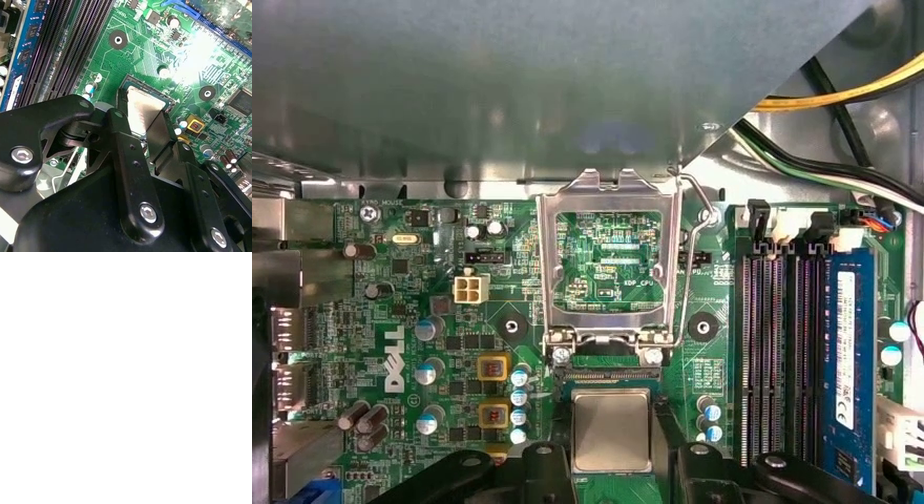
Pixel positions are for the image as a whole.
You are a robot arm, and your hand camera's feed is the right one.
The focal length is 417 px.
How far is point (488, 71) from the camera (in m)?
0.067
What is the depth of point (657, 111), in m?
0.085
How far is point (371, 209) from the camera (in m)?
0.162
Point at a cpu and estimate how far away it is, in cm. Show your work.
Location: (611, 428)
Edge pixels: (611, 389), (611, 473)
Apparent size = 473 - 389 = 84 px
Physical size ≈ 3.2 cm
Distance from the camera = focal length · physical size / apparent size = 417 · 3.2 / 84 = 15.9 cm
